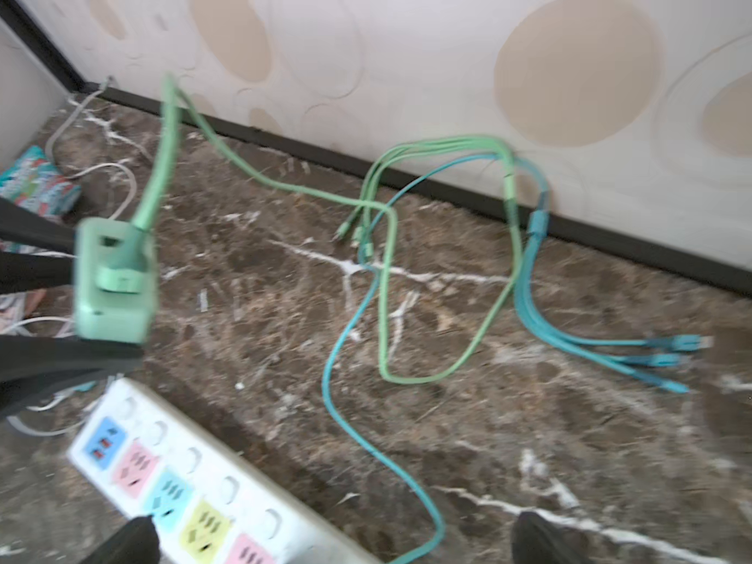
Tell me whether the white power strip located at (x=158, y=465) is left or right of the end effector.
left
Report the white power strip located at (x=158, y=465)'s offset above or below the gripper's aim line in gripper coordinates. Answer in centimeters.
down 14.7
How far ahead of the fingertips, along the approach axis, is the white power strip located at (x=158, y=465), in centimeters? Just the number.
16.2
